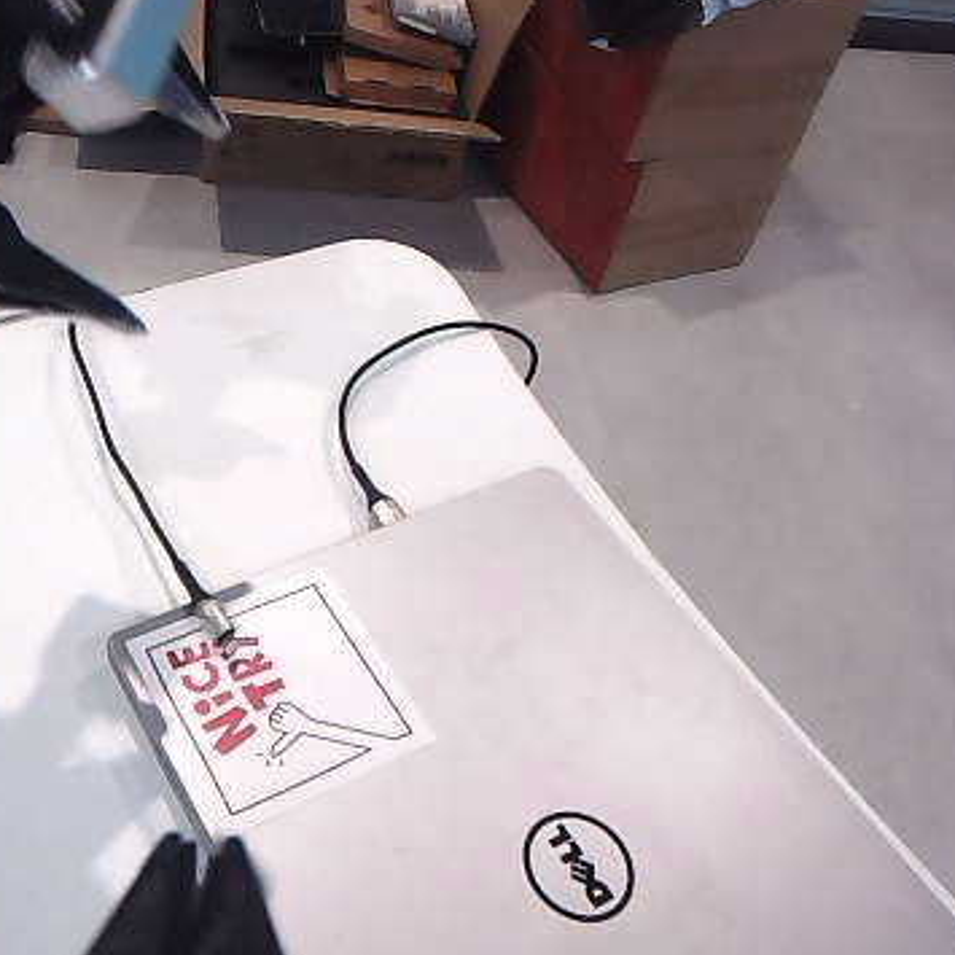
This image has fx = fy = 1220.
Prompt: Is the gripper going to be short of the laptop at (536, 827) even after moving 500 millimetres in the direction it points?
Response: No

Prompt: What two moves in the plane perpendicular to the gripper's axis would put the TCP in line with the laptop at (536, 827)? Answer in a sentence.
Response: Aligning the claw with the laptop at (536, 827) in the gripper frame takes 3.2 inches right and 11.1 inches down.

